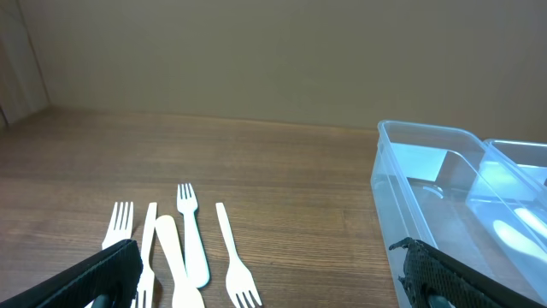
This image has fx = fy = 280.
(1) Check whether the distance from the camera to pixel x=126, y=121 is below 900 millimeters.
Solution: Yes
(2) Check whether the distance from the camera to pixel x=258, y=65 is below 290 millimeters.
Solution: No
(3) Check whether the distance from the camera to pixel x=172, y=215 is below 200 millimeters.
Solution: No
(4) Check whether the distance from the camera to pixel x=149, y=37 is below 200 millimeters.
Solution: No
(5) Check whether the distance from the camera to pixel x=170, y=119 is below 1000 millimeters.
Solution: Yes
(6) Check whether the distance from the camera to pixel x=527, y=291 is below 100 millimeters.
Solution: No
